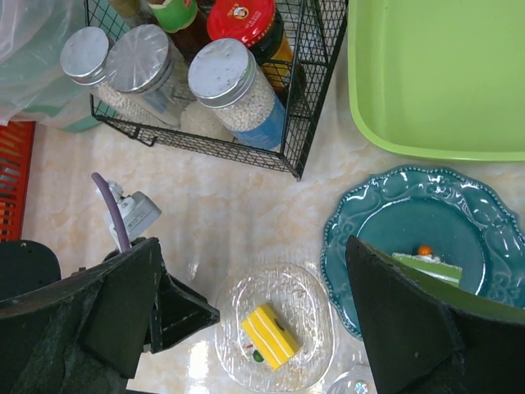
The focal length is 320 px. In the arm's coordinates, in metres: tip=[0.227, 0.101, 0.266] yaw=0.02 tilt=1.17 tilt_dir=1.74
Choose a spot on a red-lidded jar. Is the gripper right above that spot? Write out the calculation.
Red-lidded jar: at (254, 22)
Going straight down, the gripper lands at: (325, 270)
Error right in the image ~ -0.028 m
Error up in the image ~ 0.203 m
Image right, in the arm's axes = (cos(yaw), sin(yaw)) = (cos(0.02), sin(0.02)) = (1.000, 0.020)
Image up, in the arm's axes = (-sin(yaw), cos(yaw)) = (-0.020, 1.000)
Move = error right * image right + error up * image up = -0.028 * (1.000, 0.020) + 0.203 * (-0.020, 1.000) = (-0.032, 0.202) m
Goal = tip + move = (0.227, 0.101) + (-0.032, 0.202) = (0.195, 0.303) m
Distance to move = sqrt((-0.032)**2 + 0.202**2) = 0.205 m
Lined up (within 0.02 m)? 0.205 >= 0.02, so no
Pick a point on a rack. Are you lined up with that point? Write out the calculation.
Rack: at (314, 22)
Going straight down, the gripper lands at: (325, 270)
Error right in the image ~ 0.016 m, after correcting for the viewing angle (in raw pixels, the point is left of the landing spot)
Error up in the image ~ 0.239 m
Image right, in the arm's axes = (cos(yaw), sin(yaw)) = (cos(0.02), sin(0.02)) = (1.000, 0.020)
Image up, in the arm's axes = (-sin(yaw), cos(yaw)) = (-0.020, 1.000)
Move = error right * image right + error up * image up = 0.016 * (1.000, 0.020) + 0.239 * (-0.020, 1.000) = (0.011, 0.239) m
Goal = tip + move = (0.227, 0.101) + (0.011, 0.239) = (0.238, 0.340) m
Distance to move = sqrt(0.011**2 + 0.239**2) = 0.239 m
Lined up (within 0.02 m)? 0.239 >= 0.02, so no
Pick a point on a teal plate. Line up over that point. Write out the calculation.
Teal plate: at (405, 208)
Going straight down, the gripper lands at: (325, 270)
Error right in the image ~ 0.091 m
Error up in the image ~ 0.067 m
Image right, in the arm's axes = (cos(yaw), sin(yaw)) = (cos(0.02), sin(0.02)) = (1.000, 0.020)
Image up, in the arm's axes = (-sin(yaw), cos(yaw)) = (-0.020, 1.000)
Move = error right * image right + error up * image up = 0.091 * (1.000, 0.020) + 0.067 * (-0.020, 1.000) = (0.090, 0.069) m
Goal = tip + move = (0.227, 0.101) + (0.090, 0.069) = (0.317, 0.170) m
Distance to move = sqrt(0.090**2 + 0.069**2) = 0.113 m
Lined up before the move (within 0.02 m)? 0.113 >= 0.02, so no
